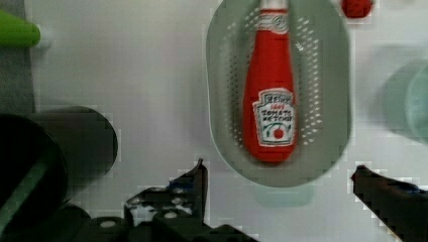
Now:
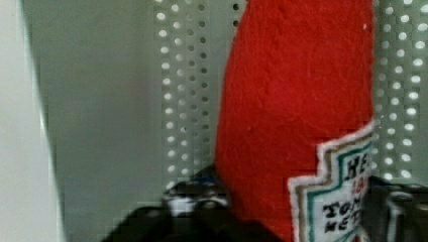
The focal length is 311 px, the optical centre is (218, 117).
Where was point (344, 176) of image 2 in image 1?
moved
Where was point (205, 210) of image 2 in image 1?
on the gripper
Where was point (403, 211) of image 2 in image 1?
on the gripper
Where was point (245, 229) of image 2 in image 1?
on the gripper
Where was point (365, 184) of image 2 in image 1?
on the gripper
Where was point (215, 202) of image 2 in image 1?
on the gripper
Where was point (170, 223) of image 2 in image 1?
on the gripper
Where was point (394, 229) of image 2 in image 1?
on the gripper
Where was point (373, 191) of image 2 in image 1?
on the gripper
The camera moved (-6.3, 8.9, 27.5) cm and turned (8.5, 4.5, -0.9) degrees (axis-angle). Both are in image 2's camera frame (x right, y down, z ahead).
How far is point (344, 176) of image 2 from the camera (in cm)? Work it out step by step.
Match in image 1: it moved, so can't triangulate
Estimated depth: about 12.2 cm
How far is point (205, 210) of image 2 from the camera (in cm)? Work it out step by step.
Match in image 1: it moves with the camera, so can't triangulate
Estimated depth: about 10.4 cm
